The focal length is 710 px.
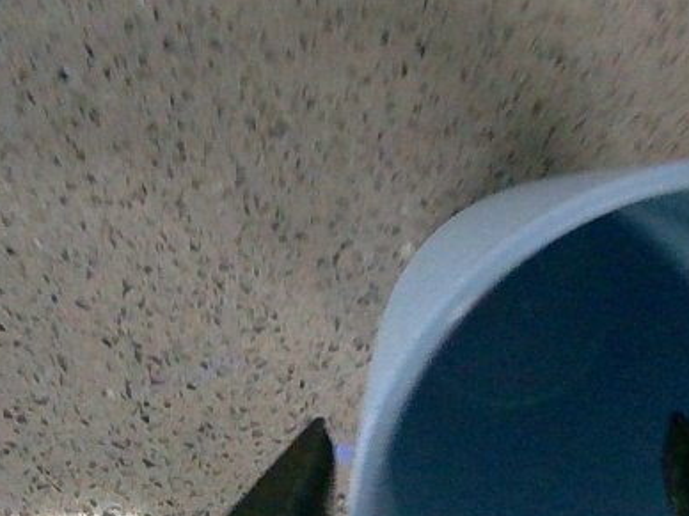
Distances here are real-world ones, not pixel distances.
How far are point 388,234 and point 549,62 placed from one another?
0.06 m

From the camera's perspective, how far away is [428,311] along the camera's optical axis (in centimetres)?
7.4

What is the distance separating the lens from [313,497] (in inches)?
3.34

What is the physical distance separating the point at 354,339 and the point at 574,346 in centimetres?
5.6

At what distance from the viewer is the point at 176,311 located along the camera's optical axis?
0.17 m

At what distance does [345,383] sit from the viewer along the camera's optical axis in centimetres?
17.6

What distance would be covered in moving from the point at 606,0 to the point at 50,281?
0.15 metres

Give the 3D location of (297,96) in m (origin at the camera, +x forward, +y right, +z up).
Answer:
(0.168, -0.010, 0.037)

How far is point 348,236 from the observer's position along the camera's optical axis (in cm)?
17.1

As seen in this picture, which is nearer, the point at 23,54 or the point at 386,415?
the point at 386,415

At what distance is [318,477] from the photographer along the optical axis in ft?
0.28

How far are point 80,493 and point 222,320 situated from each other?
5.5 cm

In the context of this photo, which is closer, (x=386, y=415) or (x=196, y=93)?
(x=386, y=415)

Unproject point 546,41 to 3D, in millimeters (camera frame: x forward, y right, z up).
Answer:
(168, 48, 52)

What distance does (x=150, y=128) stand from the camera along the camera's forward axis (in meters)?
0.17

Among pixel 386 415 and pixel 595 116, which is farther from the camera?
pixel 595 116

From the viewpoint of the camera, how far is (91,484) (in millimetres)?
176

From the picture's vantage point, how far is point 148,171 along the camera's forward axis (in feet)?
0.55

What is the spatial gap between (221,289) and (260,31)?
0.198 ft

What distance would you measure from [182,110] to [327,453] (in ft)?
0.34

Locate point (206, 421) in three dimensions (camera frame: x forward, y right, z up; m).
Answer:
(0.175, -0.033, -0.040)
